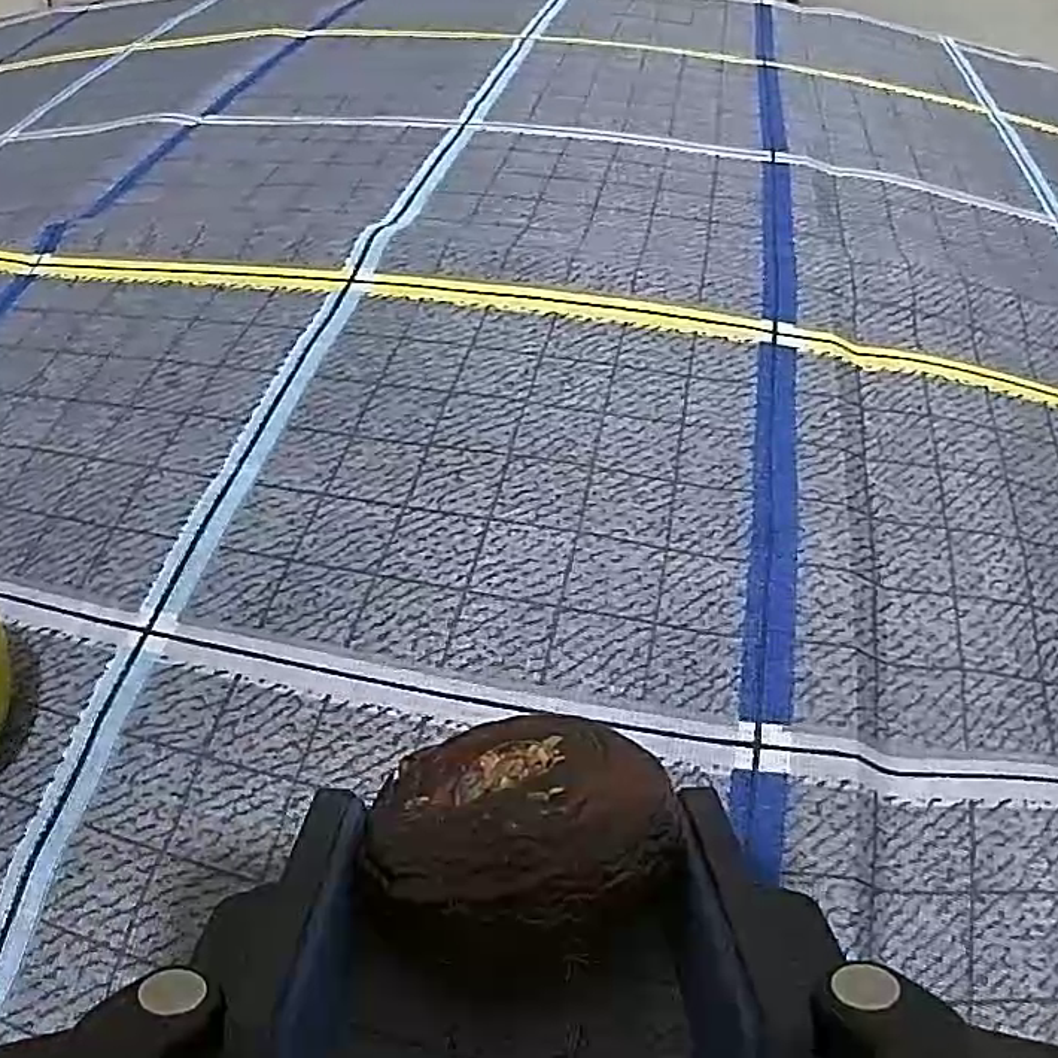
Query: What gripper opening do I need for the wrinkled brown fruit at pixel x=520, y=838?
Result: 1.5 inches.
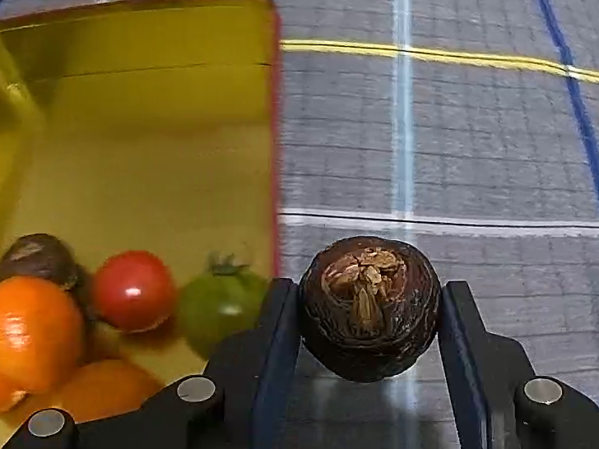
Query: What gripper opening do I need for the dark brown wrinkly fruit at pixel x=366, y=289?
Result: 1.2 inches.
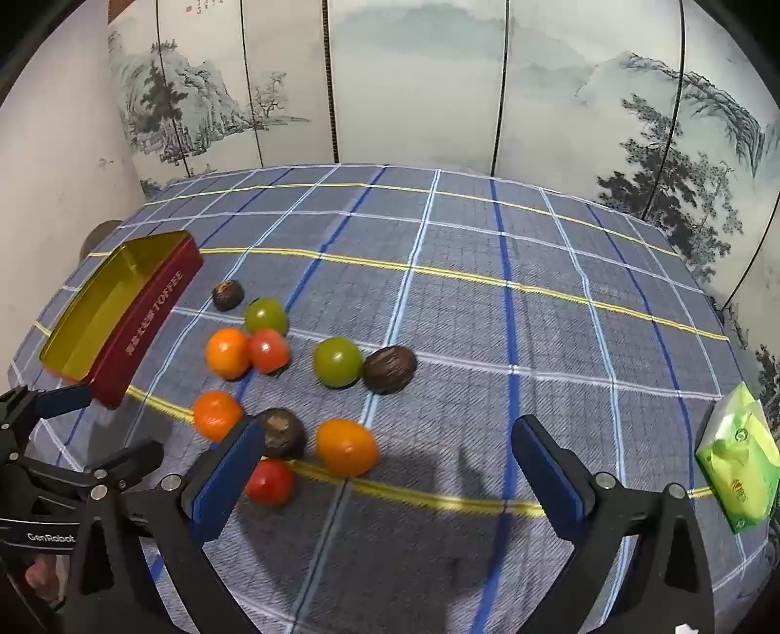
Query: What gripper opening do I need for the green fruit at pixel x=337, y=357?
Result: 1.4 inches.
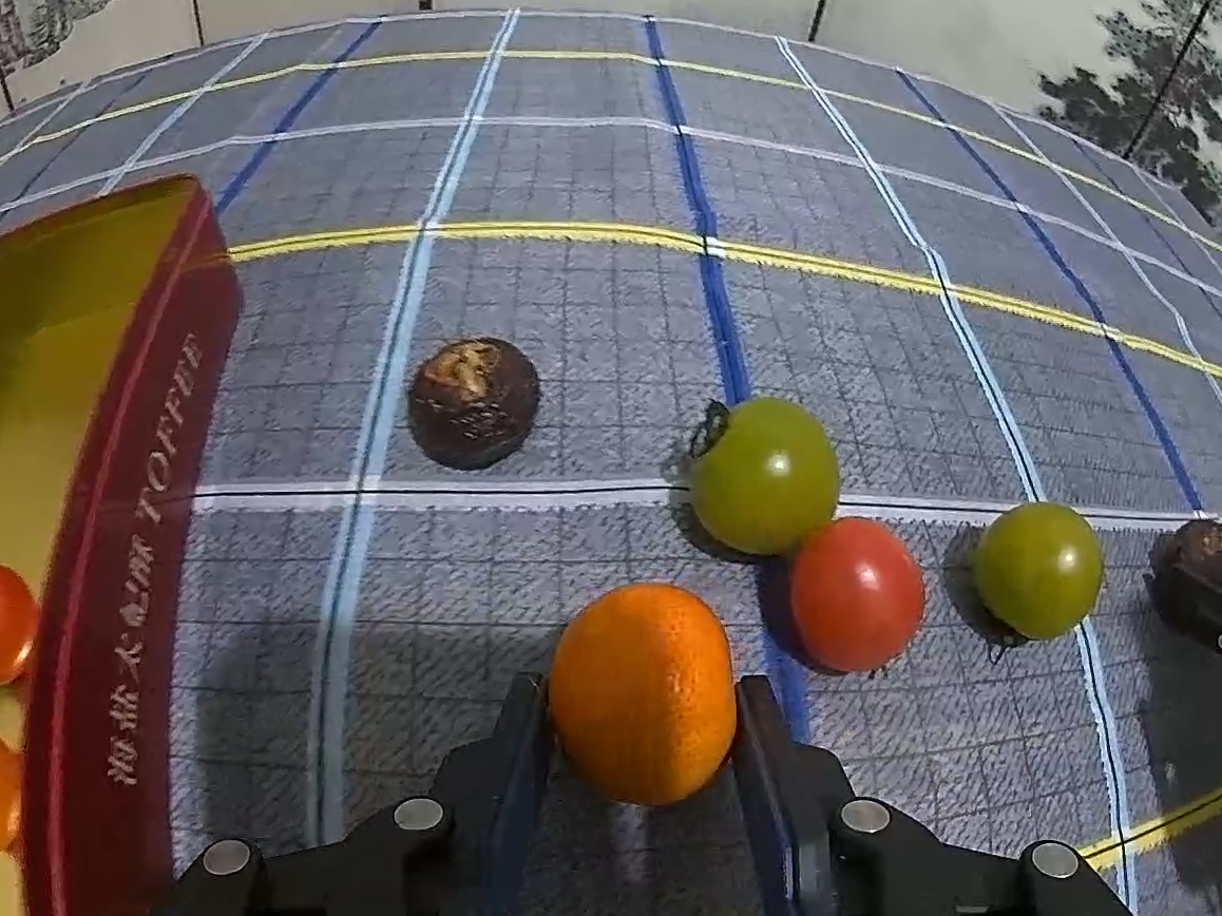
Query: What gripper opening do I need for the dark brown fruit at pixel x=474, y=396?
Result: 1.3 inches.
